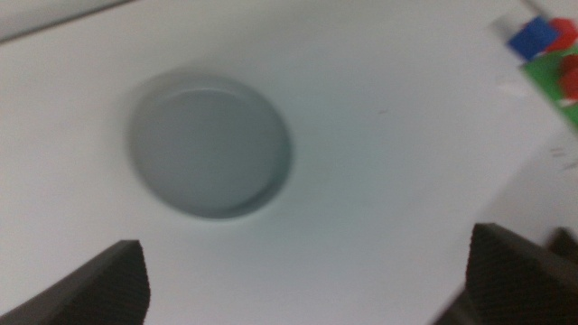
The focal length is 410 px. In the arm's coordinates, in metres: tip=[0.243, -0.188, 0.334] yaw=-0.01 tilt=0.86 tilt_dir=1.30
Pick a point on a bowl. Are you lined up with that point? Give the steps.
Bowl: at (209, 147)
Going straight down, the gripper lands: below the picture
Gap right in the picture ~ -0.010 m
Gap up in the picture ~ 0.202 m
Picture right, in the arm's axes = (cos(yaw), sin(yaw)) = (cos(-0.01), sin(-0.01)) = (1.000, -0.010)
Picture up, in the arm's axes = (-sin(yaw), cos(yaw)) = (0.010, 1.000)
Move = gap right * picture right + gap up * picture up = -0.010 * (1.000, -0.010) + 0.202 * (0.010, 1.000) = (-0.008, 0.202) m
Target = tip + move = (0.243, -0.188) + (-0.008, 0.202) = (0.235, 0.014) m
Distance to move = sqrt((-0.008)**2 + 0.202**2) = 0.202 m
Lined up (within 0.02 m)? 0.202 >= 0.02, so no
